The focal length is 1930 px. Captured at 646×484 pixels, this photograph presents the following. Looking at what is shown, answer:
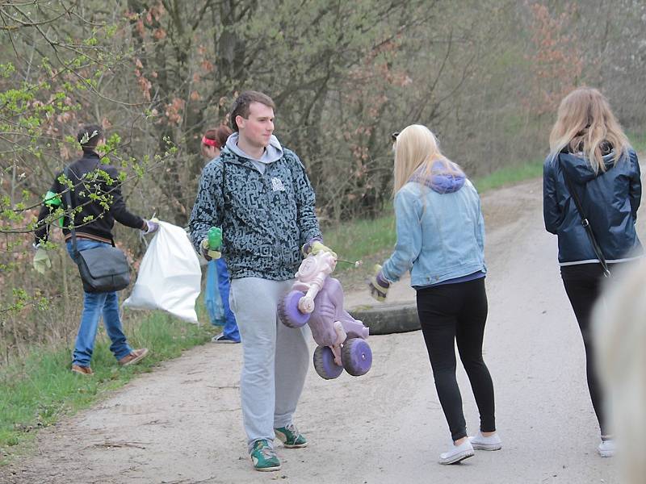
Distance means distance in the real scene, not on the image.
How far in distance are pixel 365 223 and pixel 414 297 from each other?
1245 centimetres

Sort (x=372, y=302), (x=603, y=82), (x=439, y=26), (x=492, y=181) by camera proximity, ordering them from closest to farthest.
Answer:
(x=372, y=302), (x=439, y=26), (x=492, y=181), (x=603, y=82)

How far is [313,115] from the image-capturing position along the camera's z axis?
3150 cm

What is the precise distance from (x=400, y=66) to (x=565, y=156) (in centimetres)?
2193

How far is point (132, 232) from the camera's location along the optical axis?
24.5 m

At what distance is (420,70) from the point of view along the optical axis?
34937 millimetres

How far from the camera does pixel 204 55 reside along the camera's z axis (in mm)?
26500

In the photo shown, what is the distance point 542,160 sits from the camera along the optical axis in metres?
51.6

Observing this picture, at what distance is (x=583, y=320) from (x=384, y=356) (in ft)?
18.5

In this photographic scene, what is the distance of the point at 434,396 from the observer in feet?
43.6

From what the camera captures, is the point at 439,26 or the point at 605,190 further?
the point at 439,26

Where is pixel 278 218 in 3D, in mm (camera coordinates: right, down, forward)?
(-248, -132, 10672)

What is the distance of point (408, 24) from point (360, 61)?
4.01ft

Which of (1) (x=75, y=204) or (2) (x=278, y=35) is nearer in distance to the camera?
(1) (x=75, y=204)

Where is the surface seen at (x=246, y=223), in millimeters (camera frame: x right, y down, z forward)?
(-419, -100, 10594)

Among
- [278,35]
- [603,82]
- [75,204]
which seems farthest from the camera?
[603,82]

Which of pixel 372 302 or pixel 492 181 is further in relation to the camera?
pixel 492 181

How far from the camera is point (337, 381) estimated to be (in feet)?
48.3

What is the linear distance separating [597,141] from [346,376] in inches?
198

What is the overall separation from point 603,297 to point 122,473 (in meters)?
2.85

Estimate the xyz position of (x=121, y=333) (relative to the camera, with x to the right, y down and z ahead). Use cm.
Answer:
(-172, 78, 1647)

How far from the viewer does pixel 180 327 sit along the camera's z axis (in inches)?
768

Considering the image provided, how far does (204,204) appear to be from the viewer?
1063cm
